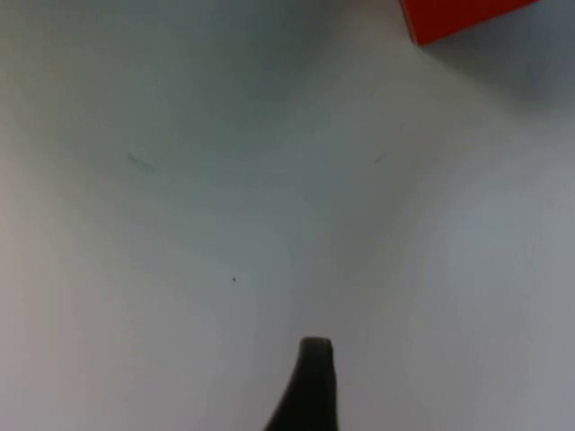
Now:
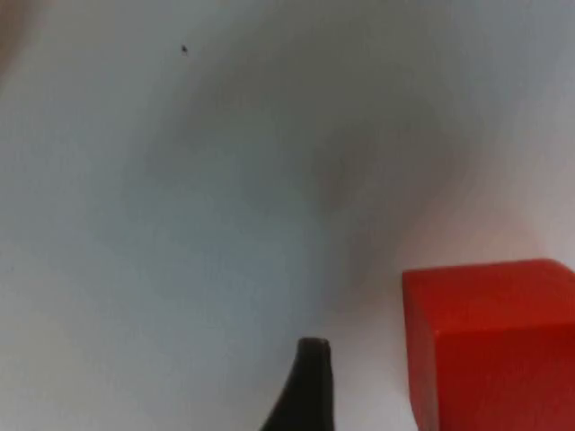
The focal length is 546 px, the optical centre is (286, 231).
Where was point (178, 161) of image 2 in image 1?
out of view
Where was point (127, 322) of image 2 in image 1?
[185, 49]
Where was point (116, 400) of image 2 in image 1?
[195, 118]
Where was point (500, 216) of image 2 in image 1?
out of view
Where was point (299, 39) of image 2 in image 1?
out of view
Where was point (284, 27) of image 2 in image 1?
out of view
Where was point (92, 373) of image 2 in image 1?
[173, 100]
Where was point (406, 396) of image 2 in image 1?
[416, 46]
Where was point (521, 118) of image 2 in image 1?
out of view
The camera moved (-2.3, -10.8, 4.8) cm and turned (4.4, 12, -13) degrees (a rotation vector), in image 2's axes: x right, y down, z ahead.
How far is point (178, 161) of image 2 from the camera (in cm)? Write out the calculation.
Match in image 1: out of view, so can't triangulate
Estimated depth ≈ 17.6 cm
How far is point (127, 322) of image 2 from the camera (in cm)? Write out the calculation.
Match in image 1: (185, 49)
Lens distortion: small
Corrected for the turn = (185, 49) rotated by (-4.4, -12, 13) degrees = (107, 54)
Shift in y = 54 - 322 = -268 px
Pixels from centre = 54 - 231 = -177 px
Depth = (focal length × move down - pixels from centre × move ahead) / shift = (546 × (-10.8) - (-177) × 4.8) / (-268) = (-5896.8 - (-849.6)) / (-268) = -5047.2 / (-268) = 18.8 cm
